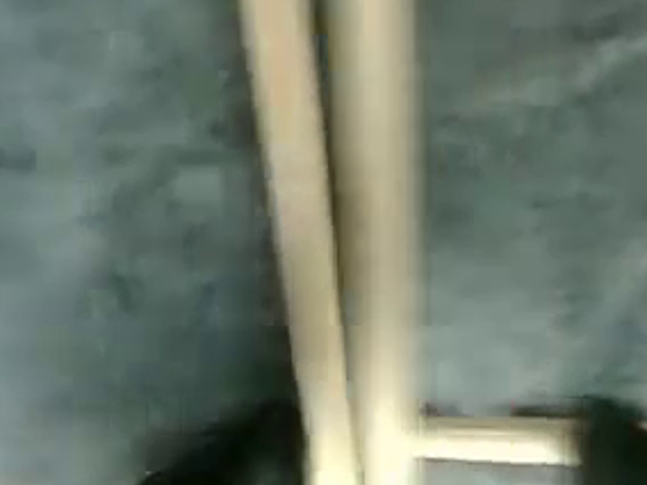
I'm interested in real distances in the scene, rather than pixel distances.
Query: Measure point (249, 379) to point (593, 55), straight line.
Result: 5.9 centimetres
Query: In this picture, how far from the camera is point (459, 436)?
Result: 13.1 centimetres
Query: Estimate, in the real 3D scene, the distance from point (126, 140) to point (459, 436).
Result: 5.5 centimetres
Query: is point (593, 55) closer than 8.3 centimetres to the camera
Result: no
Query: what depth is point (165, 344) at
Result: 13.0 centimetres
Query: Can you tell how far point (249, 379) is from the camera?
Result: 13.2 centimetres
